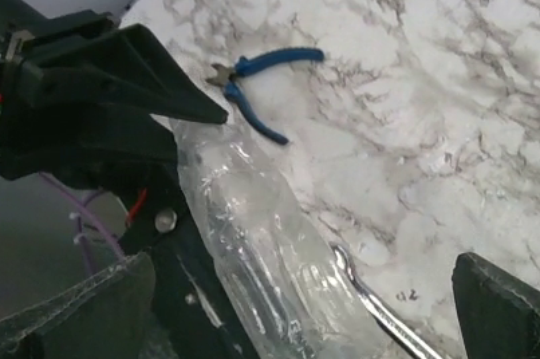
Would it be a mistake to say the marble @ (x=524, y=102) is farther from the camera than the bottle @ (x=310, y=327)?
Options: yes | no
no
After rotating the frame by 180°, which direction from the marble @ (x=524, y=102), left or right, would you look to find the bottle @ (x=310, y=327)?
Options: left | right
right
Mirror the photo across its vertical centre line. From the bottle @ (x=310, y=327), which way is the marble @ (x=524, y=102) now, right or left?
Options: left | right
left
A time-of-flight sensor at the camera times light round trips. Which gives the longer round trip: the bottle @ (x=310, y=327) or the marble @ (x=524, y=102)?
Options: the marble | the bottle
the marble
